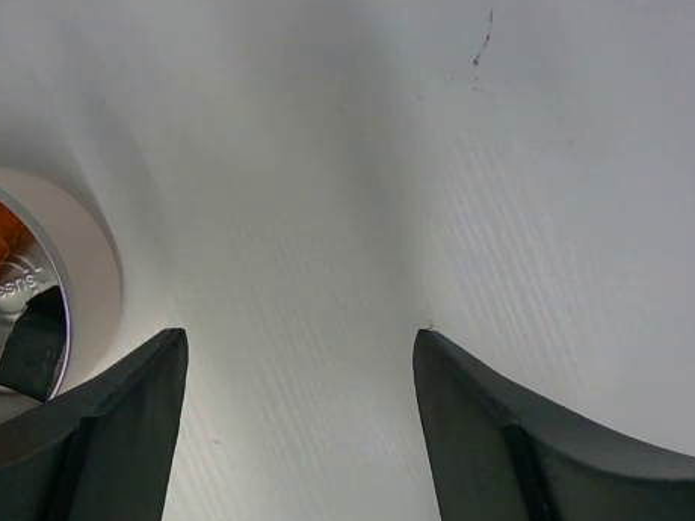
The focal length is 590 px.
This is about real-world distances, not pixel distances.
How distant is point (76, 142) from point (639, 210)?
10.22 inches

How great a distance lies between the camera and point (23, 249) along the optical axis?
26.6 centimetres

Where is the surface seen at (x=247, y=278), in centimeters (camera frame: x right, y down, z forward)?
(-4.7, 0.9, 27.6)

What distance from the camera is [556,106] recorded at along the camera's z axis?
0.27 m

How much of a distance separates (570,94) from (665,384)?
144 millimetres

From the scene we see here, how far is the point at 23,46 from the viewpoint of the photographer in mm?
257

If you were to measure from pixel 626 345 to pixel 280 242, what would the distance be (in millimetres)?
170

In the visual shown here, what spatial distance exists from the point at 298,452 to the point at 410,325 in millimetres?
84

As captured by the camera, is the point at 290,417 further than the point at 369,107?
Yes

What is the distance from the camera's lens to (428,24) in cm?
26.2

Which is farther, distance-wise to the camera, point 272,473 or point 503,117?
point 272,473

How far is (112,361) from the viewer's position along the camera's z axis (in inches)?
11.00

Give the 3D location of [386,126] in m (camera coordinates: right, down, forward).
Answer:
(0.017, -0.060, 0.268)

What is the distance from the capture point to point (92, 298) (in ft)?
0.77

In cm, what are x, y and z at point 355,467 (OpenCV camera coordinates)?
(0.4, 10.2, 29.2)

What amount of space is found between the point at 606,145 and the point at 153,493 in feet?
0.79

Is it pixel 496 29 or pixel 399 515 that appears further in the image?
pixel 399 515

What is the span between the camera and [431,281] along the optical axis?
279mm

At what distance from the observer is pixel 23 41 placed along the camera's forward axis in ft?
0.84

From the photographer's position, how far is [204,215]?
271 mm

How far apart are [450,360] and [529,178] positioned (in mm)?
174
